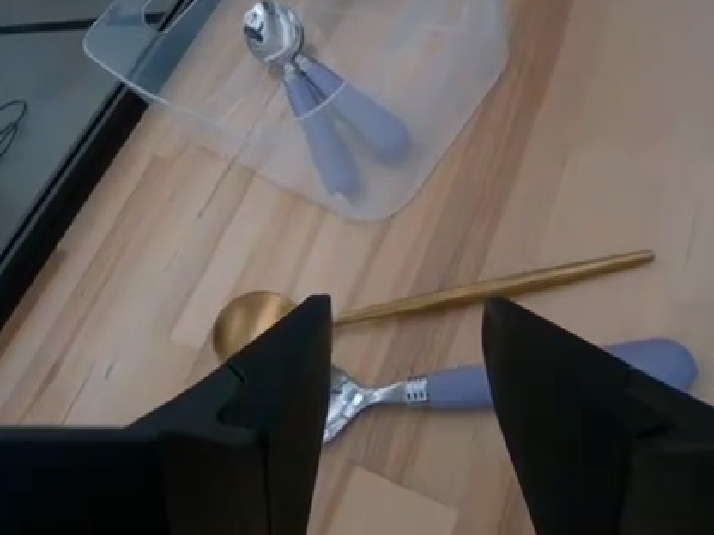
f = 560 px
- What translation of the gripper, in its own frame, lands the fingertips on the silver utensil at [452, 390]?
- right by 0.8 in, then down by 2.6 in, then forward by 2.7 in
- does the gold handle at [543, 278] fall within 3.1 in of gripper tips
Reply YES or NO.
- NO
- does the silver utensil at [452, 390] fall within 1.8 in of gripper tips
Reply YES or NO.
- NO
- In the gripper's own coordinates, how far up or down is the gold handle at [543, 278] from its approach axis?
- down by 1.3 in
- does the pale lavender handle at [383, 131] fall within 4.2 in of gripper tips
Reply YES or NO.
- NO
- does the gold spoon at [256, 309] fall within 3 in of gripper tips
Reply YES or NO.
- NO
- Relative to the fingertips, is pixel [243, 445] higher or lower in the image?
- lower
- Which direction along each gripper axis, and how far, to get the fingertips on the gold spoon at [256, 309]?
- left by 2.3 in, then down by 2.3 in, then forward by 4.6 in
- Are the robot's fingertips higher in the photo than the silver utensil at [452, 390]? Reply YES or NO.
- YES
